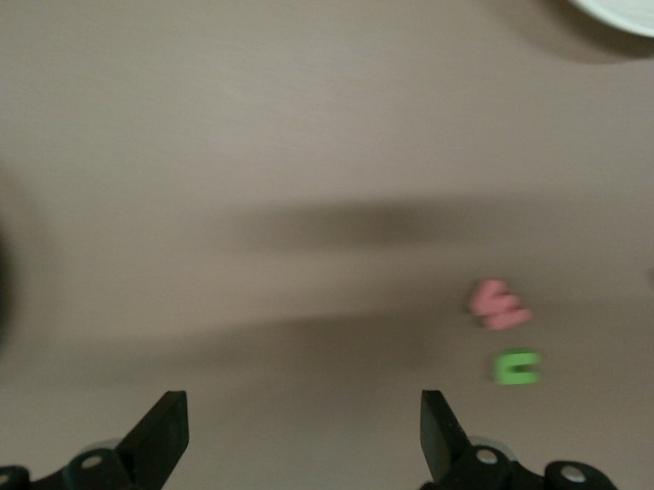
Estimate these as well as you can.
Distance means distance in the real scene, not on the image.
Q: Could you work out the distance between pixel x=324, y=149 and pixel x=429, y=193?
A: 0.071 metres
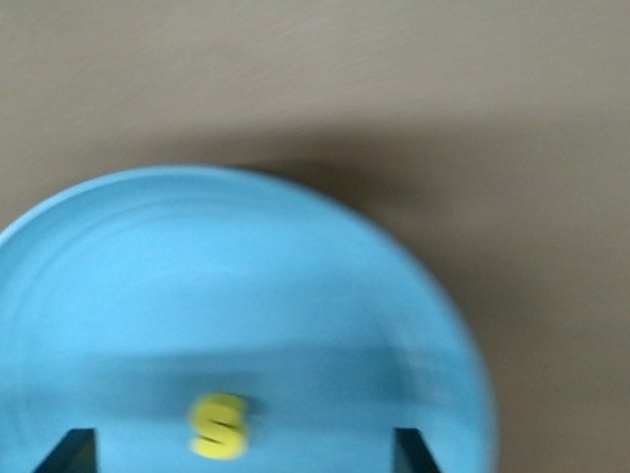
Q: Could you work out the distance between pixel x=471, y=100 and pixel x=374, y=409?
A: 0.114 metres
